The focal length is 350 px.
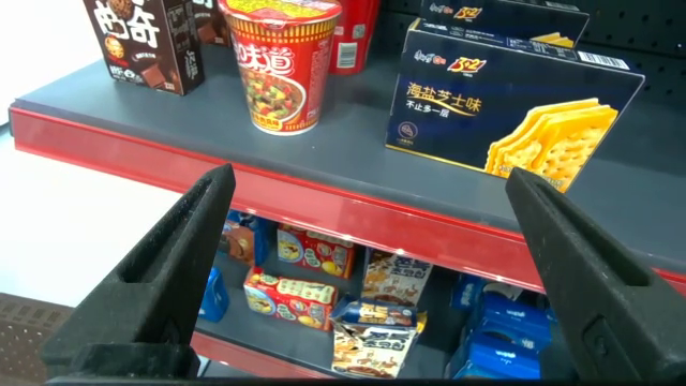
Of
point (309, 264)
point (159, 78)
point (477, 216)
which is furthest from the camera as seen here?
point (309, 264)

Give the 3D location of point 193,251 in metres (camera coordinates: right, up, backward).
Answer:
(-0.039, -0.014, -0.092)

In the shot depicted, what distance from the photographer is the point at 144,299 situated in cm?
7.4

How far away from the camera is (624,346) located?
0.236 ft

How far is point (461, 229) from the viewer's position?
10.72 inches

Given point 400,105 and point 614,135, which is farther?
point 614,135

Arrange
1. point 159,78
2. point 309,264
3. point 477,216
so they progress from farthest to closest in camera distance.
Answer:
point 309,264
point 159,78
point 477,216

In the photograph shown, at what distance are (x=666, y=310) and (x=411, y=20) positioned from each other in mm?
455

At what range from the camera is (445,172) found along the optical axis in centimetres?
30.5

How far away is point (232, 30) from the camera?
26.7 centimetres

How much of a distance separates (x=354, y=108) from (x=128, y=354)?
330 mm

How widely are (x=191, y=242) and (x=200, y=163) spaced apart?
0.23 meters

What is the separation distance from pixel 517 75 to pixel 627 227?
0.499ft

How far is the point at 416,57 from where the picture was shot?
26.4 cm

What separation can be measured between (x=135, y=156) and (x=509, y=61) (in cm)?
31.2

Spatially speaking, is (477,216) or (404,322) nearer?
(477,216)

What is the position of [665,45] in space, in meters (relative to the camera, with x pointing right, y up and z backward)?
(0.373, 0.175, -0.412)

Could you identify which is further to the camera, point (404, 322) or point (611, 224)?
point (404, 322)

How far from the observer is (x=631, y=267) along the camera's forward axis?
0.08 meters

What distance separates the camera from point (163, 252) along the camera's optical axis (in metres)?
0.09

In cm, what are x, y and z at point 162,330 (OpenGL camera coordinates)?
(-3.9, -2.9, -7.6)

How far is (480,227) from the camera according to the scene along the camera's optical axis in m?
0.27

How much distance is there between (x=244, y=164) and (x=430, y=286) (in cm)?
50.0
